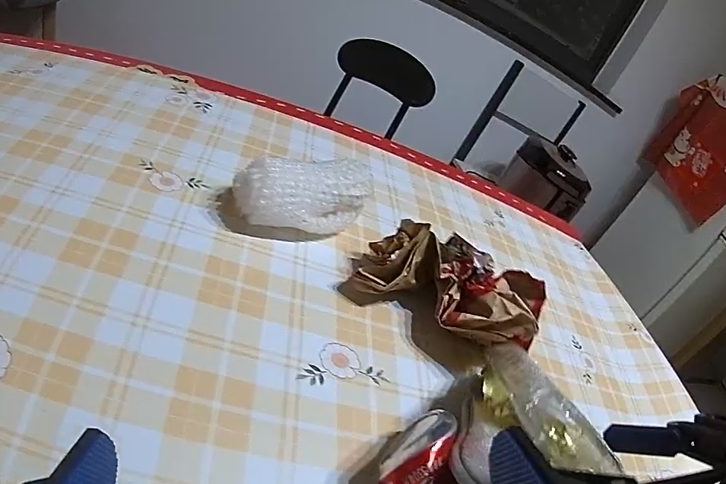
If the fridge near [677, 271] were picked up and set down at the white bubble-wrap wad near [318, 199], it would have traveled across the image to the left.
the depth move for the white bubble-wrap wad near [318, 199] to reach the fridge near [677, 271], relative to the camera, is farther
